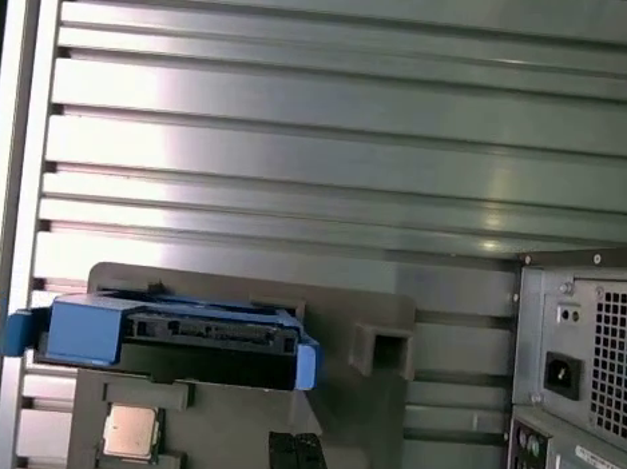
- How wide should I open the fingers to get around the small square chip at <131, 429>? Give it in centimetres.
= 3.4
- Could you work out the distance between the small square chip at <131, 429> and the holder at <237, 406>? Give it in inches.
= 2.7
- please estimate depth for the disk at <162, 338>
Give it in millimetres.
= 200
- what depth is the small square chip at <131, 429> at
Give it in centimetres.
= 33.4
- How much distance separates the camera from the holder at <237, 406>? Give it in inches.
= 13.6
